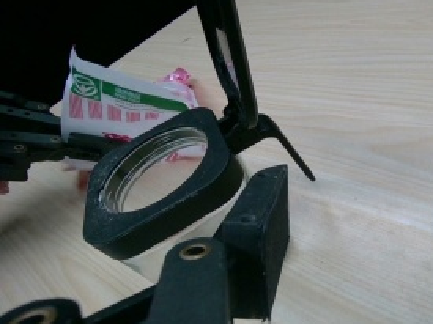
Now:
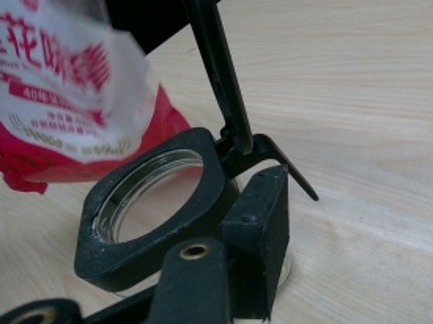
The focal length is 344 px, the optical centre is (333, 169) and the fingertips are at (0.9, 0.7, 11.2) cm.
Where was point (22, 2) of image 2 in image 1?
out of view
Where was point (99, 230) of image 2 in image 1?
[106, 202]
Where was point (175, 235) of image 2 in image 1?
[182, 203]
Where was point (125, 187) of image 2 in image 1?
[129, 163]
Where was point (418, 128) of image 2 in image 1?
[410, 115]
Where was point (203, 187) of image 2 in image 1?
[209, 161]
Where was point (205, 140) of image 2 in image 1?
[208, 119]
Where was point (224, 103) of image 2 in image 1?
[229, 82]
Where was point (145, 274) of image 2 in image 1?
[153, 242]
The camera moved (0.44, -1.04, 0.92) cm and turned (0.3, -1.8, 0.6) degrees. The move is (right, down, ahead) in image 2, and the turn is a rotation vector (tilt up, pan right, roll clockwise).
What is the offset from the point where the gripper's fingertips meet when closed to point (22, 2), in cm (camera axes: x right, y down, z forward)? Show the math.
In image 1: out of view, so can't triangulate
Depth by eye ≈ 16.3 cm
Right of the camera = (x - centre x) · depth / focal length = (22 - 333) · 16.3 / 344 = -14.7 cm
Down from the camera = (y - centre y) · depth / focal length = (2 - 169) · 16.3 / 344 = -7.9 cm
Offset = (right, down, depth) - fingertips = (-14.7, -7.9, 16.3) - (0.9, 0.7, 11.2) = (-15.6, -8.6, 5.1) cm
Between the fingers? no
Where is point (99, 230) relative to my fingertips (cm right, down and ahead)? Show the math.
In image 1: (106, 202)
Lens distortion: small
Corrected for the turn = (106, 202) rotated by (-0.3, 1.8, -0.6) degrees = (121, 205)
Shift in y = 205 - 230 = -25 px
Pixels from centre = 205 - 169 = 36 px
Depth = (focal length · move down - pixels from centre · move ahead) / shift = (344 · (-1.04) - 36 · 0.92) / (-25) = (-357.76 - 33.12) / (-25) = -390.88 / (-25) = 15.6 cm
Right of the camera = (x - centre x) · depth / focal length = (99 - 333) · 15.6 / 344 = -10.6 cm
Down from the camera = (y - centre y) · depth / focal length = (230 - 169) · 15.6 / 344 = 2.8 cm
Offset = (right, down, depth) - fingertips = (-10.6, 2.8, 15.6) - (0.9, 0.7, 11.2) = (-11.5, 2.1, 4.4) cm
Between the fingers? no
